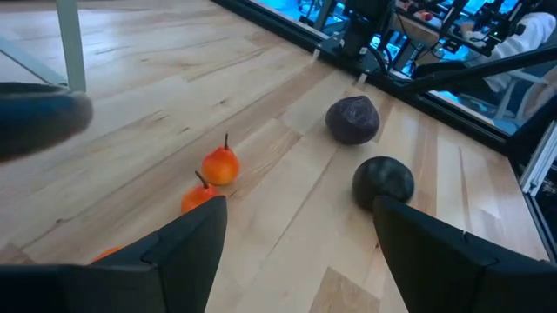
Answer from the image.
Which is nearer in depth, point <519, 68> or point <314, 167>?
Answer:
Point <314, 167>
depth from camera for point <35, 288>
Answer:
3.4 cm
Is point <212, 93> nearer to the camera than point <119, 216>, or the other way round?
Answer:
Point <119, 216>
How far is point <233, 102> away from point <212, 93>?
Answer:
2.9 cm
Tell me how far into the scene point <233, 102> sits, measured from the camera.
Answer:
35.5 cm
